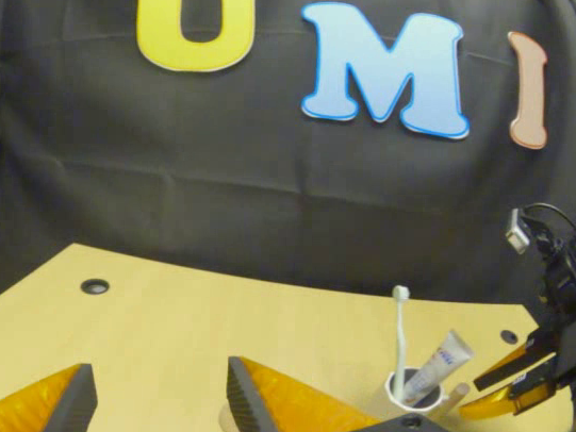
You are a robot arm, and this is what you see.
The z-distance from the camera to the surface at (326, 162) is 82.7 cm.
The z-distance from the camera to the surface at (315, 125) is 81.3 cm.
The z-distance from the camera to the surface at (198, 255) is 88.3 cm.
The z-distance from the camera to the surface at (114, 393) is 36.6 cm.
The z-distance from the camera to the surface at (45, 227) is 88.5 cm.
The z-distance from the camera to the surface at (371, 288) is 89.2 cm.
